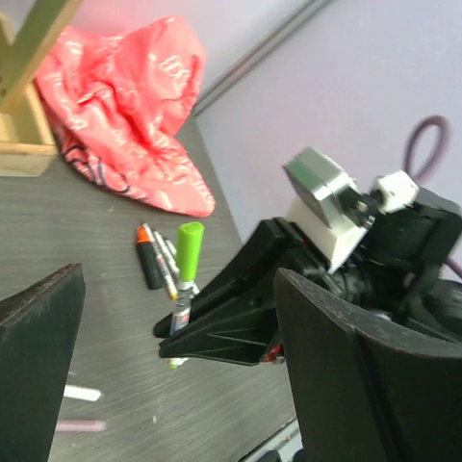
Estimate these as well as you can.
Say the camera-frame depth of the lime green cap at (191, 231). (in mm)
Around 217 millimeters.

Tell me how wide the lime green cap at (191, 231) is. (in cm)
Approximately 1.4 centimeters.

